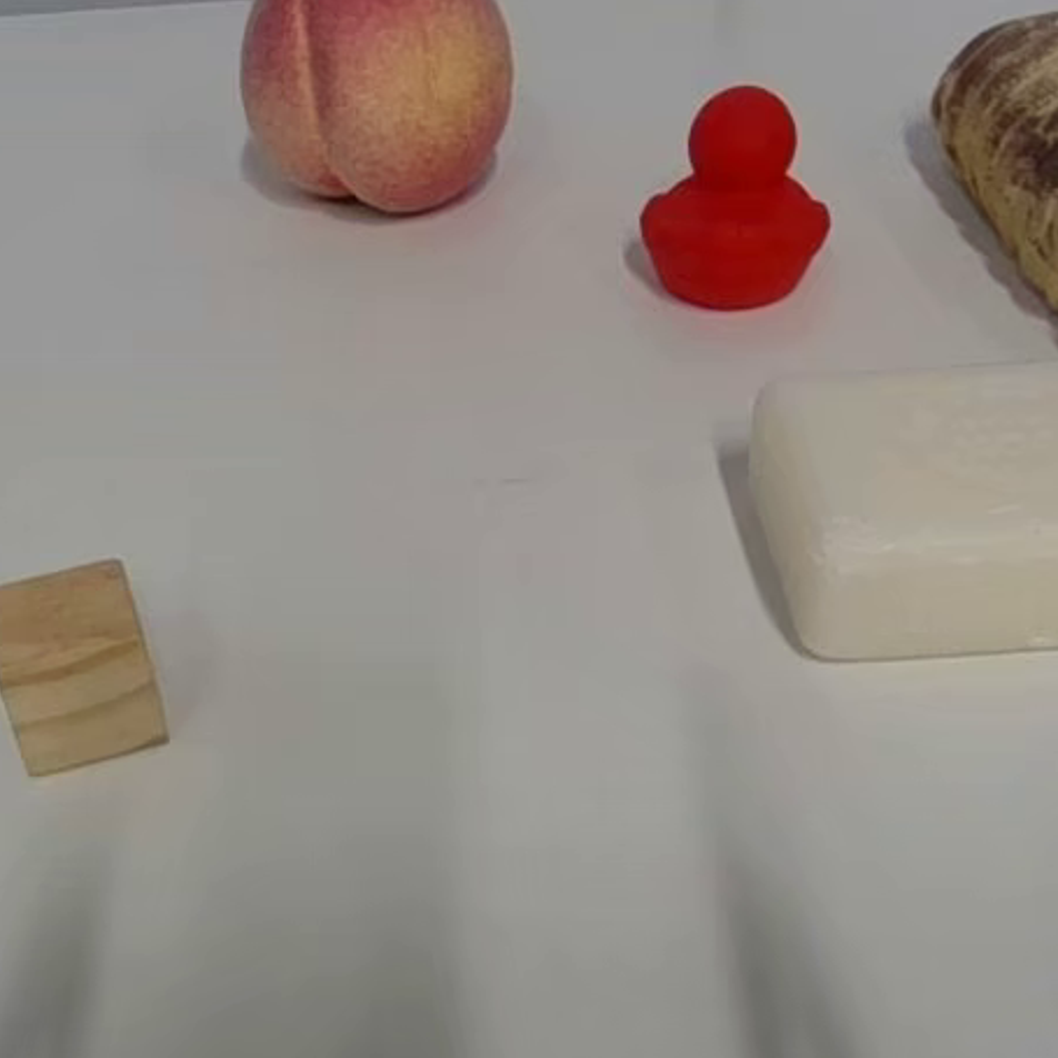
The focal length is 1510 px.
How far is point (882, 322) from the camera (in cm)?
36.2
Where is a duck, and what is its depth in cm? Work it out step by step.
Pixel: (731, 210)
Endpoints: (689, 306), (793, 119)
Apparent size = sqrt((793 - 689)^2 + (306 - 119)^2) = 214 px
True size ≈ 4.9 cm
Distance = focal length * true size / apparent size = 1510 * 4.9 / 214 = 34.6 cm
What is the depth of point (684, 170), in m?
0.434
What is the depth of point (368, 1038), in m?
0.216
